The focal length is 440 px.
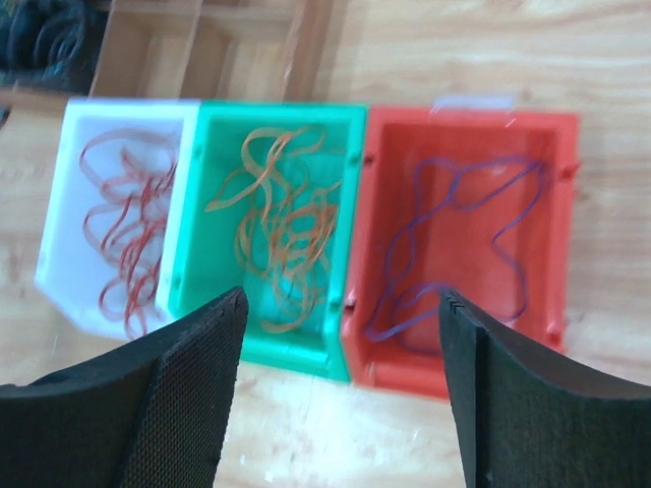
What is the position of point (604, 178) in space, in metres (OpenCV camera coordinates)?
(0.193, -0.045, 0.285)

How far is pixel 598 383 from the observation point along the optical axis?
0.065 metres

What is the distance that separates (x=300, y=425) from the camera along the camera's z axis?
34.5 cm

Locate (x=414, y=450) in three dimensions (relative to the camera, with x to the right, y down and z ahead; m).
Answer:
(0.065, 0.150, 0.313)

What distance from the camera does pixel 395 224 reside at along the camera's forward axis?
0.318 m

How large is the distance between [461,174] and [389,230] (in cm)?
7.2

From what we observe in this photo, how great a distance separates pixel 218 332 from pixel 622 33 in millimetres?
340

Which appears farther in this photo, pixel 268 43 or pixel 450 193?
pixel 268 43

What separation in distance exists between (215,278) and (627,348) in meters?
0.289

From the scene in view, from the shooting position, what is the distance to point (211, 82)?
382 millimetres

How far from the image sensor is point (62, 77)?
0.366 metres

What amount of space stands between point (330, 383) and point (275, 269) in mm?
99

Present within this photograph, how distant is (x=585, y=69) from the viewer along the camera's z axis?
0.296 metres

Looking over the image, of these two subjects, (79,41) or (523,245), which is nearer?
(523,245)

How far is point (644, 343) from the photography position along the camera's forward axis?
26.8cm

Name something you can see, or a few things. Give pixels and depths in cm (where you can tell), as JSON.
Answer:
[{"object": "green bin", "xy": [196, 244], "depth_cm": 30.6}, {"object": "purple-blue cable", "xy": [498, 239]}, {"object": "white bin", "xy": [57, 244], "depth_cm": 34.8}, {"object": "red bin", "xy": [556, 194], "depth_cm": 22.6}]

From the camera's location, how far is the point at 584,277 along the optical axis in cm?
28.4

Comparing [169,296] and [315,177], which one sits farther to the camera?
[315,177]
